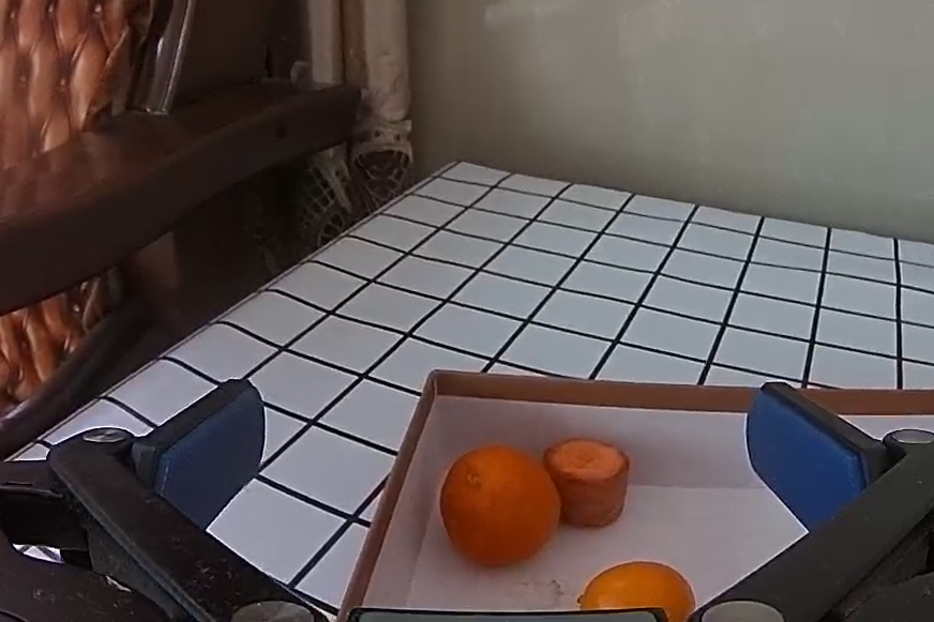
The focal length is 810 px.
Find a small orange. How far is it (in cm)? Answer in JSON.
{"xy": [499, 504], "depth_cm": 24.3}
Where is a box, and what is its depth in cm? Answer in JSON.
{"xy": [702, 514], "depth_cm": 27.3}
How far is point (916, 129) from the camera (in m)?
0.516
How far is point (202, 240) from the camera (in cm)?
51.4
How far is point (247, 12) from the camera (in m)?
0.557
